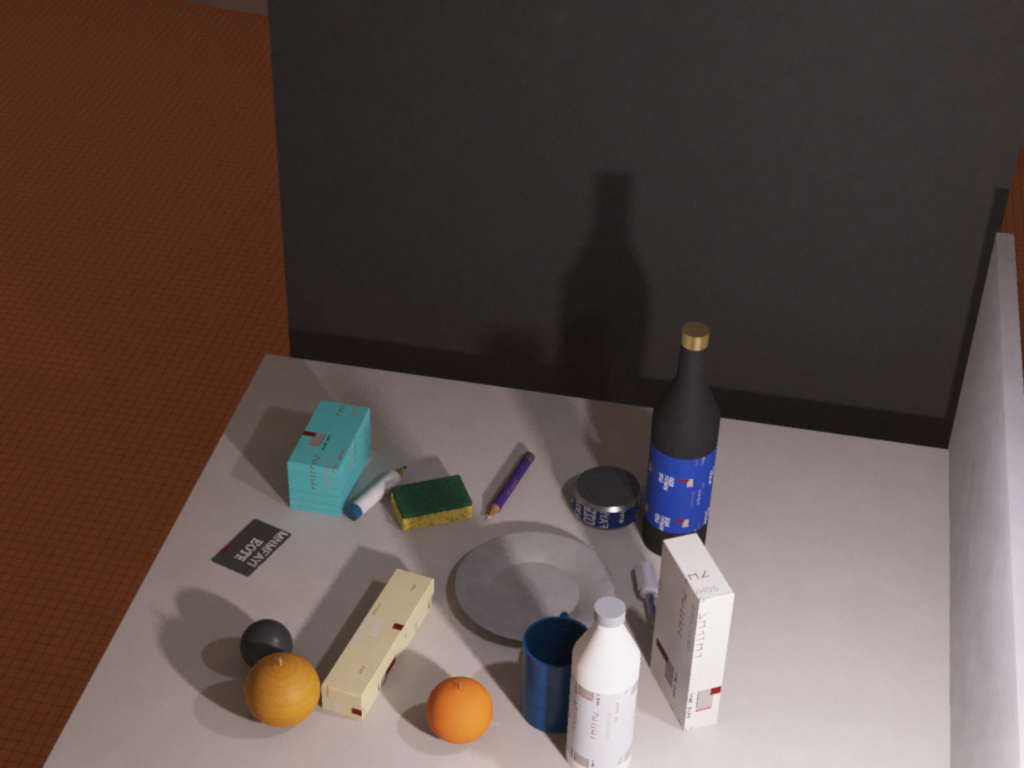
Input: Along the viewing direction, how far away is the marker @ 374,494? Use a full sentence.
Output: The marker @ 374,494 is at a depth of 2.08 metres.
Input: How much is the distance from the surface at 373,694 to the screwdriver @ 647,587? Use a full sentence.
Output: The segment joining the surface at 373,694 and the screwdriver @ 647,587 has a length of 0.34 metres.
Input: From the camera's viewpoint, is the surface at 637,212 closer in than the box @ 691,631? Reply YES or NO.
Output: NO
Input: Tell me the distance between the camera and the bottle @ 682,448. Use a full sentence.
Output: The z-distance from the camera to the bottle @ 682,448 is 1.93 metres.
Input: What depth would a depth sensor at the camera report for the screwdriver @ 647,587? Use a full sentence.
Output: The depth of the screwdriver @ 647,587 is 1.96 metres.
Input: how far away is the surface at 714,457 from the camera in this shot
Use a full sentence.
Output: The z-distance from the camera to the surface at 714,457 is 1.96 metres.
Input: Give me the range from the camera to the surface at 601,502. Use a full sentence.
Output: From where the picture was taken, the surface at 601,502 is about 2.05 metres away.
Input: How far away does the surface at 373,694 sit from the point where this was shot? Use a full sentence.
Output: The surface at 373,694 is at a depth of 1.83 metres.
